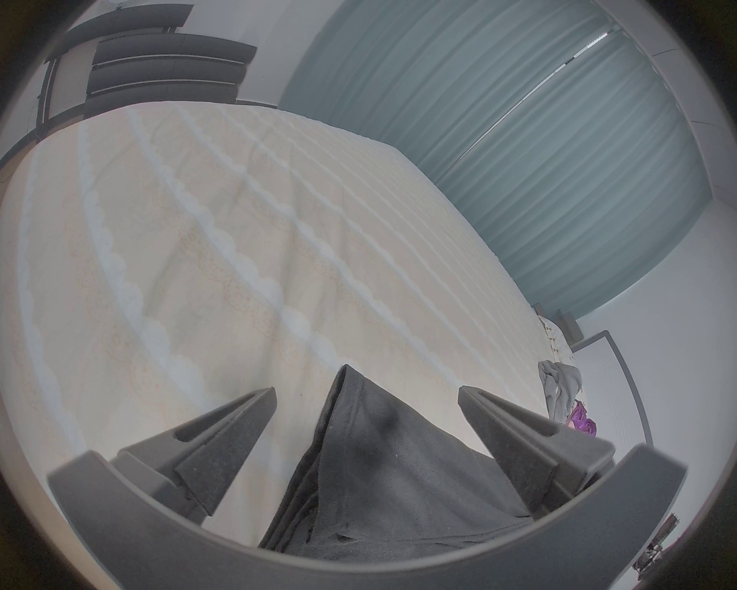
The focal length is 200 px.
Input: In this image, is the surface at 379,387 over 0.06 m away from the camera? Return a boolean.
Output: True
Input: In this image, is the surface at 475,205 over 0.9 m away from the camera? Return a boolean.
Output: True
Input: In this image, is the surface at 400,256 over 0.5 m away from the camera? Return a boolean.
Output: False
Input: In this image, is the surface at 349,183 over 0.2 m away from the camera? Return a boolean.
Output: True
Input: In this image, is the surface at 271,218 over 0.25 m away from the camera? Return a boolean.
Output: False
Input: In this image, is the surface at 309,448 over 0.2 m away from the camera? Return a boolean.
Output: False
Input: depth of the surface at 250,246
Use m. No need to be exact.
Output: The camera is separated from the surface at 250,246 by 0.14 m.
